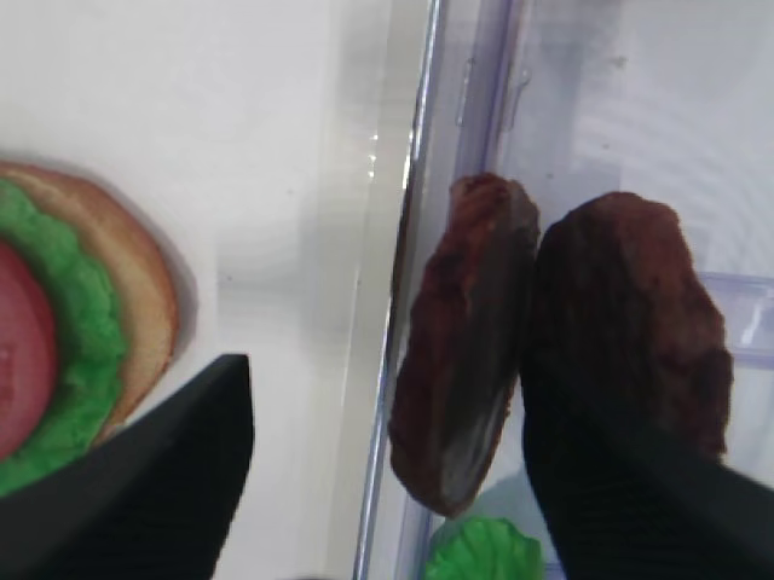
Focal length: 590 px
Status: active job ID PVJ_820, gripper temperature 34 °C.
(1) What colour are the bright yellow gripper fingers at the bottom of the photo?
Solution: Black
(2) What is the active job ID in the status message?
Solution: The active job ID is PVJ_820.
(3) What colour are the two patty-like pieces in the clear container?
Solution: dark reddish brown
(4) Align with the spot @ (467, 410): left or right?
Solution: right
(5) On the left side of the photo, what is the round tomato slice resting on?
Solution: a piece of lettuce
